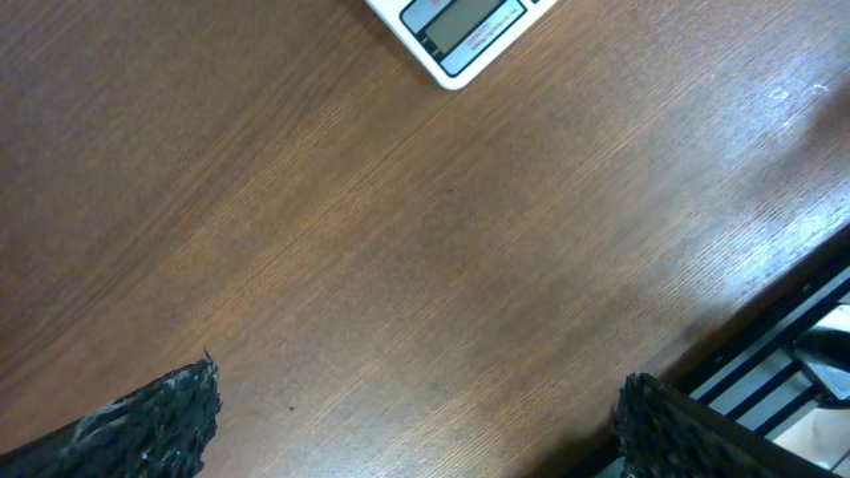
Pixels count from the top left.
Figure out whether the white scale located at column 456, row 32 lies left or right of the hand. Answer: right
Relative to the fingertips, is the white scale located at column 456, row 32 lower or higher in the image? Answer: higher
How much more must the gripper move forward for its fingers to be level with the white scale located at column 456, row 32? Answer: 24.7 centimeters
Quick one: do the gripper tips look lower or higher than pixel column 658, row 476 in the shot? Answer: higher
